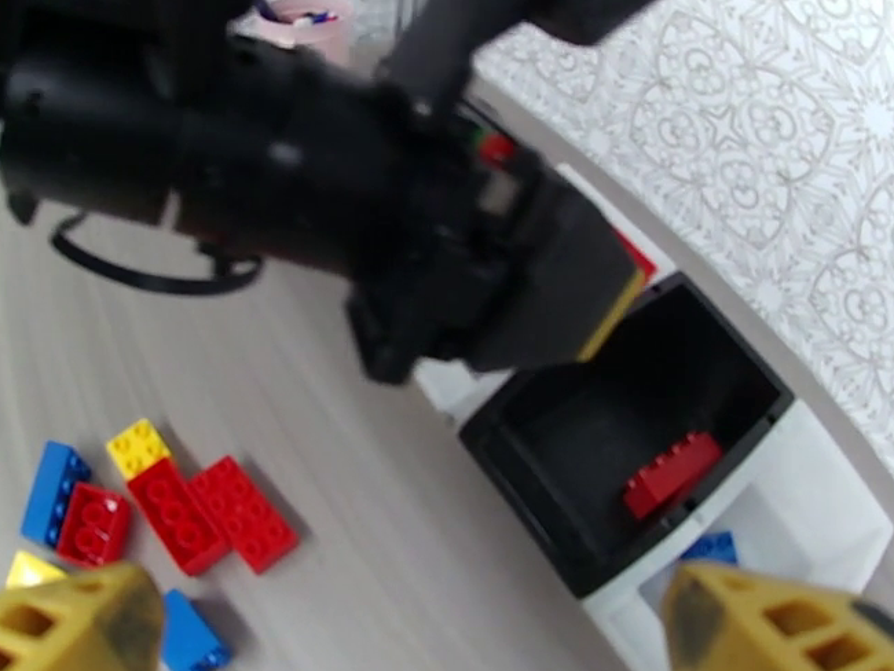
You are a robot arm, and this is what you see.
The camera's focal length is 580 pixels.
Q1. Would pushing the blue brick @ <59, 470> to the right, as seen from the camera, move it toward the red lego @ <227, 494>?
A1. yes

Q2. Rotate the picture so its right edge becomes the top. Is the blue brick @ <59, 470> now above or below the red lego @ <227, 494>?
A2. below

